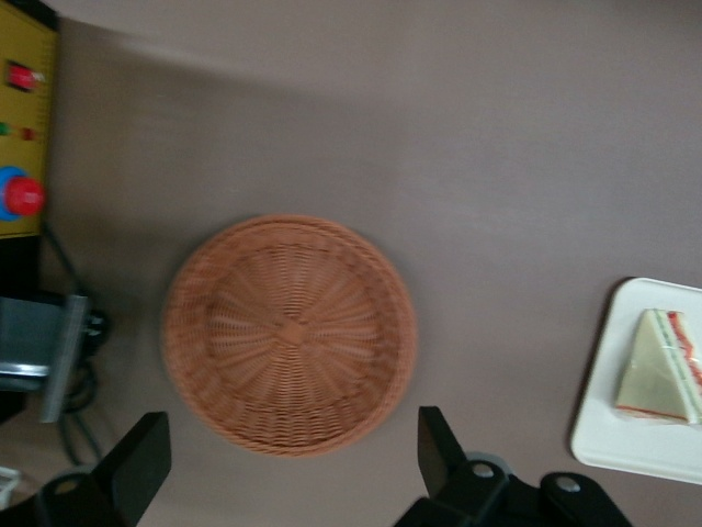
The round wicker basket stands 0.06 m high.
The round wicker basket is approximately 0.29 m in width.
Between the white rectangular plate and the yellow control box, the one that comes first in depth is the yellow control box.
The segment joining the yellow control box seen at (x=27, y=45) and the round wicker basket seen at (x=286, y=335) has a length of 0.41 m.
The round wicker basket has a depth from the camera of 0.53 m.
